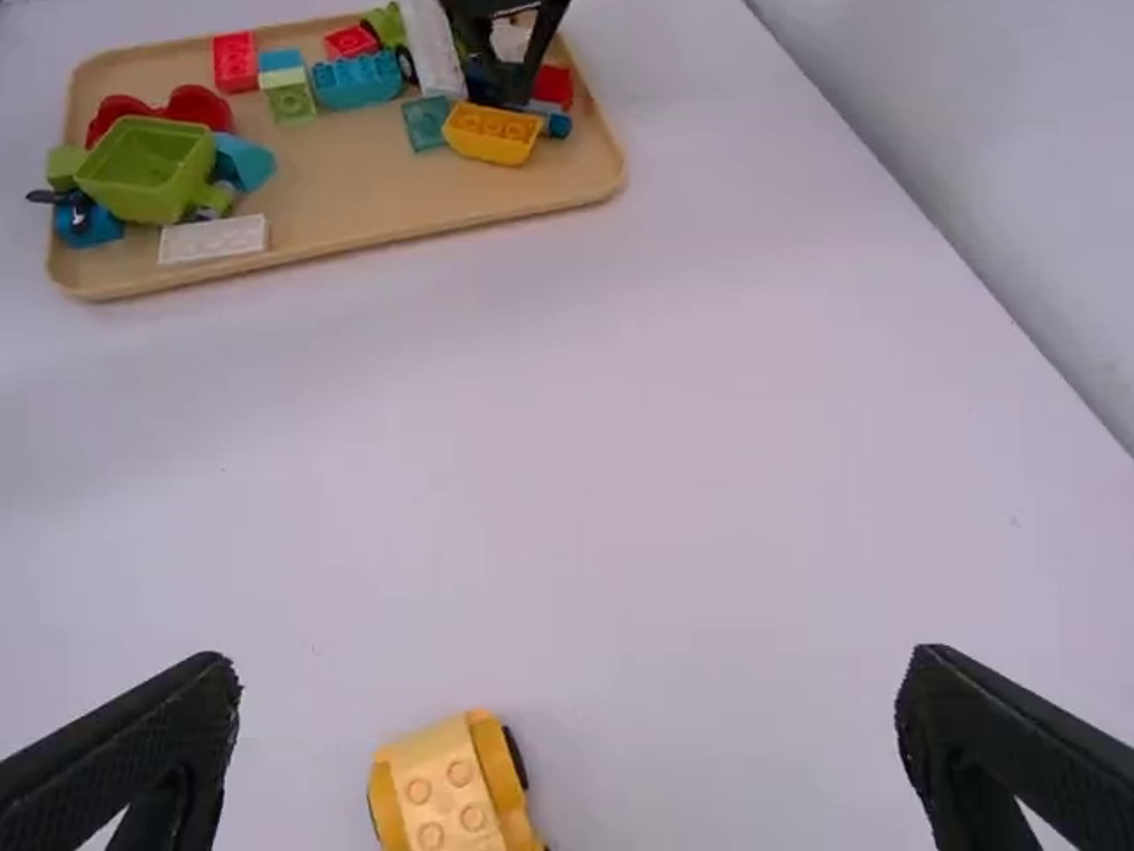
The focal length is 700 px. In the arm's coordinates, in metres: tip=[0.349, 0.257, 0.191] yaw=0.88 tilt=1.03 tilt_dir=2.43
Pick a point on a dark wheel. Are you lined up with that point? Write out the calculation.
Dark wheel: pixel (514, 749)
Going straight down, the gripper lands at: (565, 816)
Error right in the image ≈ -0.022 m
Error up in the image ≈ 0.025 m
Image right, in the arm's axes = (cos(yaw), sin(yaw)) = (cos(0.88), sin(0.88)) = (0.637, 0.771)
Image up, in the arm's axes = (-sin(yaw), cos(yaw)) = (-0.771, 0.637)
Move = error right * image right + error up * image up = -0.022 * (0.637, 0.771) + 0.025 * (-0.771, 0.637) = (-0.033, -0.001) m
Goal = tip + move = (0.349, 0.257) + (-0.033, -0.001) = (0.316, 0.256) m
Length of the move = sqrt((-0.033)^2 + (-0.001)^2) = 0.033 m
Lined up (within 0.02 m)? 0.033 >= 0.02, so no
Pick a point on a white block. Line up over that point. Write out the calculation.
White block: pixel (222, 238)
Going straight down, the gripper lands at: (565, 816)
Error right in the image ≈ -0.216 m
Error up in the image ≈ 0.320 m
Image right, in the arm's axes = (cos(yaw), sin(yaw)) = (cos(0.88), sin(0.88)) = (0.637, 0.771)
Image up, in the arm's axes = (-sin(yaw), cos(yaw)) = (-0.771, 0.637)
Move = error right * image right + error up * image up = -0.216 * (0.637, 0.771) + 0.320 * (-0.771, 0.637) = (-0.384, 0.037) m
Goal = tip + move = (0.349, 0.257) + (-0.384, 0.037) = (-0.035, 0.294) m
Length of the move = sqrt((-0.384)^2 + 0.037^2) = 0.386 m
Lined up already (within 0.02 m)? 0.386 >= 0.02, so no
